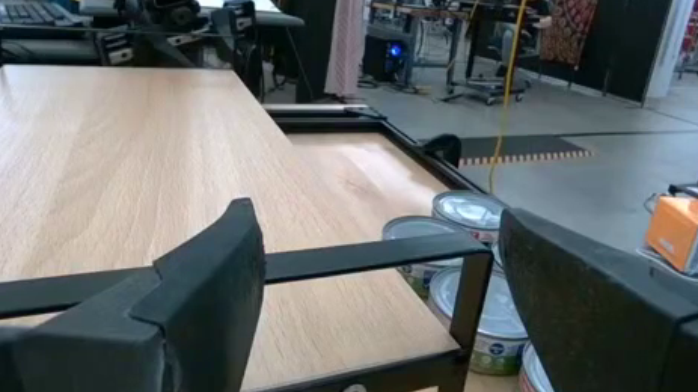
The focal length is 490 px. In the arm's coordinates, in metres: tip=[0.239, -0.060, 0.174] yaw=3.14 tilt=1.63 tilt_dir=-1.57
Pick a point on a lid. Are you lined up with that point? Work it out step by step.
Lid: at (501, 321)
Going straight down, the gripper lands at: (364, 389)
Gap right in the picture ≈ 0.115 m
Gap up in the picture ≈ 0.182 m
Picture right, in the arm's axes = (cos(yaw), sin(yaw)) = (cos(3.14), sin(3.14)) = (-1.000, 0.002)
Picture up, in the arm's axes = (-sin(yaw), cos(yaw)) = (-0.002, -1.000)
Move = gap right × picture right + gap up × picture up = 0.115 × (-1.000, 0.002) + 0.182 × (-0.002, -1.000) = (-0.115, -0.182) m
Goal = tip + move = (0.239, -0.060) + (-0.115, -0.182) = (0.124, -0.242) m
Distance to move = √((-0.115)² + (-0.182)²) = 0.215 m
Lined up (within 0.02 m)? 0.215 ≥ 0.02, so no
